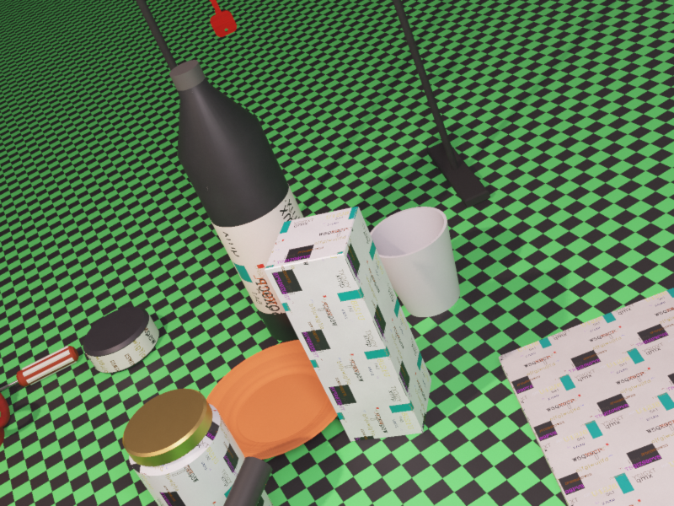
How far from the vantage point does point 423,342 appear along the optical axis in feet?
3.174

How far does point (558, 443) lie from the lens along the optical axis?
78.2cm

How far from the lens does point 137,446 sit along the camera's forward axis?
30.05 inches

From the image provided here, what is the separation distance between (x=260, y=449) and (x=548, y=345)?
0.282m

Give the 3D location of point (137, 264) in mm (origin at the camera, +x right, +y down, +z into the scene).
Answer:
(-271, 15, 1325)

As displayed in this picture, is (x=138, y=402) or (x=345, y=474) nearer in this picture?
(x=345, y=474)

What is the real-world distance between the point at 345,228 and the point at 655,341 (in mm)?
285

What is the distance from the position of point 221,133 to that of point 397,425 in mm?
318

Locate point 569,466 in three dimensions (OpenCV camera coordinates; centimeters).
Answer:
(18.1, 16.6, 75.8)

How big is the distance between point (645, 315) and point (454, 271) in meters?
0.202

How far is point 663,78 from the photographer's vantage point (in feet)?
3.990

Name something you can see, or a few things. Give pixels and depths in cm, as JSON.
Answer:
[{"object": "can", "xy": [120, 340], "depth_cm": 111.1}, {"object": "bottle", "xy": [236, 185], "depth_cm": 94.3}]

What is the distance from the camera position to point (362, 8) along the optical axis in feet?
6.012

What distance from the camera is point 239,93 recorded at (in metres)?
1.707

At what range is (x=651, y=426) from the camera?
761 mm

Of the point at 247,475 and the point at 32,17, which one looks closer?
the point at 247,475

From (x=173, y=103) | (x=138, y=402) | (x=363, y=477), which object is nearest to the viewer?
(x=363, y=477)

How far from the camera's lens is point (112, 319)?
1157 mm
